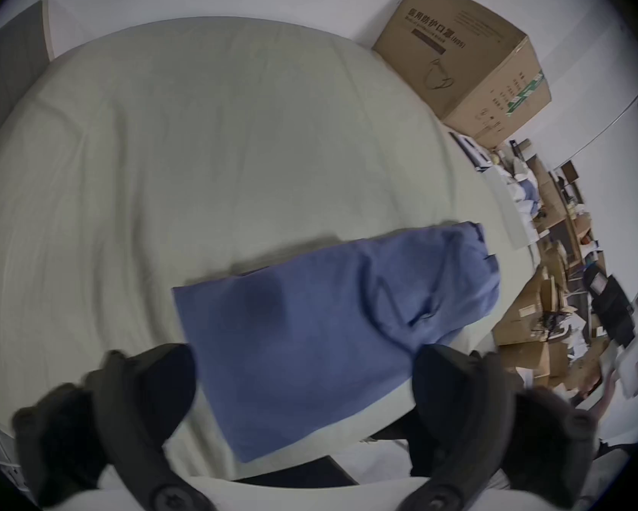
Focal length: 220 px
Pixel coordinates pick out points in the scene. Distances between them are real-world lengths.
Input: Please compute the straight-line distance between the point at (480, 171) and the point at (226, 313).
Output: Approximately 0.801 meters.
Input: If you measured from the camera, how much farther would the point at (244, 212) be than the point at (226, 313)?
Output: 0.045 meters farther.
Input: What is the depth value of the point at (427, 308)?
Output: Its depth is about 0.251 meters.
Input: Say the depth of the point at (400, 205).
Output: I'd estimate 0.310 meters.
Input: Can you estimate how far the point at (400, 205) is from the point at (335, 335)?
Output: Somewhere around 0.217 meters.
